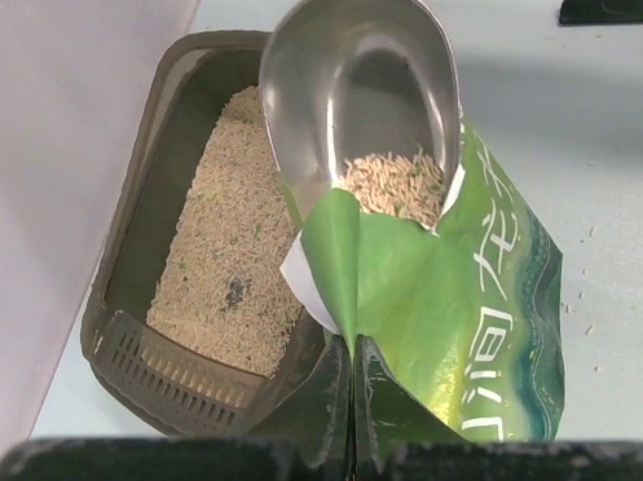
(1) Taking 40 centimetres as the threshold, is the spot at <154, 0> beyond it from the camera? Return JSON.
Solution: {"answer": true}
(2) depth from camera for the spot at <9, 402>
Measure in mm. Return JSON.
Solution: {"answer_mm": 579}
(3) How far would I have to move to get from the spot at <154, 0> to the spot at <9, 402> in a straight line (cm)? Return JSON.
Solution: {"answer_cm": 48.5}
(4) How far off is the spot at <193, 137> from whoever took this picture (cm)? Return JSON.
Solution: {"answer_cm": 53.7}
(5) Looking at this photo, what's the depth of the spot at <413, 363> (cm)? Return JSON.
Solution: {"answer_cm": 17.7}
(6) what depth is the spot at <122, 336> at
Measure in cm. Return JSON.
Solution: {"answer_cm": 46.8}
